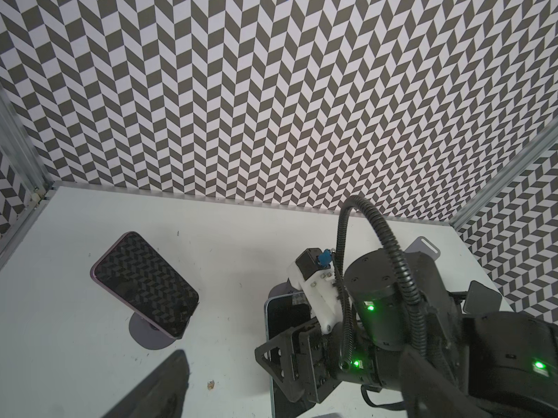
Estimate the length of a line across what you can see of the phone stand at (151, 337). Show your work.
Physical size: about 7.1 cm
Edge pixels: (129, 322), (165, 347)
Apparent size = sqrt((165 - 129)^2 + (347 - 322)^2) = 44 px
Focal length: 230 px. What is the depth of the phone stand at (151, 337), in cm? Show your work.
Distance = focal length * physical size / apparent size = 230 * 7.1 / 44 = 37.1 cm
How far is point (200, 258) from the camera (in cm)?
48.2
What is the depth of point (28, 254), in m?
0.399
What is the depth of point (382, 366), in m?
0.216
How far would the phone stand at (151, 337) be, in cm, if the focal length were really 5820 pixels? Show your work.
Distance = focal length * physical size / apparent size = 5820 * 7.1 / 44 = 939.1 cm
